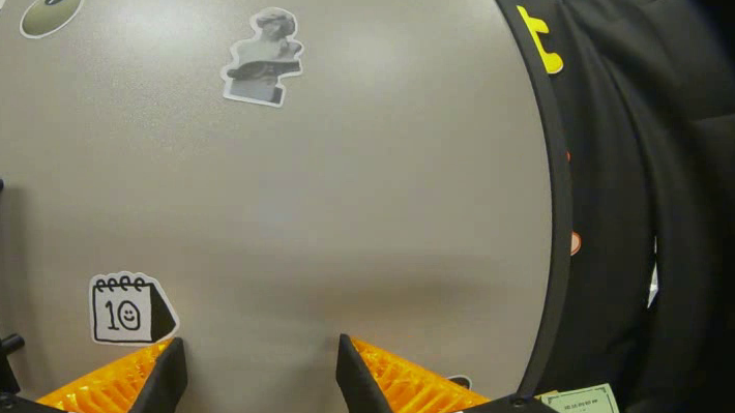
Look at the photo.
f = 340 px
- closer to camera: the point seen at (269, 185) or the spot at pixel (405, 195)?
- The point seen at (269, 185).
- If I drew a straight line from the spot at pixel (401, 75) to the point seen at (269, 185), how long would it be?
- 108mm.
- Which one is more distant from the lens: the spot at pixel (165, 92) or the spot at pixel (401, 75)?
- The spot at pixel (401, 75).
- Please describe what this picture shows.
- The picture shows a view past two orange and black gripper fingers toward a smooth, greyish surface bearing several paper cutouts or stickers, including a calendar drawing and a grey statue-like figure, with dark fabric to the right.
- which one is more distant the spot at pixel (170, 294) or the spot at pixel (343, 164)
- The spot at pixel (343, 164).
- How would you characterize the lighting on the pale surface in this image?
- The surface is unevenly lit, with bright, diffuse glare toward the top and softer shadows lower down.
